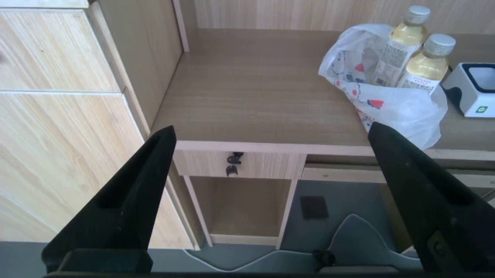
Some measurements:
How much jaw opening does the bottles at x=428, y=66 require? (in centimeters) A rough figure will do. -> 6cm
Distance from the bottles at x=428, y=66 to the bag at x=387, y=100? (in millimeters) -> Estimated: 83mm.
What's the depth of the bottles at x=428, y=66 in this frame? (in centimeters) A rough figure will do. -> It's about 41cm away.
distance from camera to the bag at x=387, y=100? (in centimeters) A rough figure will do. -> I'd estimate 43cm.
